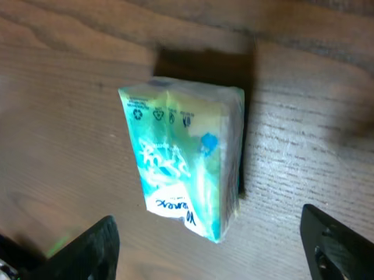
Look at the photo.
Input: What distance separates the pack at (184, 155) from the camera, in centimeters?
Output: 10.3 cm
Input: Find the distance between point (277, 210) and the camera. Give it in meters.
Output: 0.134 m
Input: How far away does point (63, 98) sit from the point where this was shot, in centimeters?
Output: 17.8 cm
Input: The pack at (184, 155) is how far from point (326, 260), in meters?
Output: 0.061 m
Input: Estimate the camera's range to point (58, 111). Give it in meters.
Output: 0.189 m
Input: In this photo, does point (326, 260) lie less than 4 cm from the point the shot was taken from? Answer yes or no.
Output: no
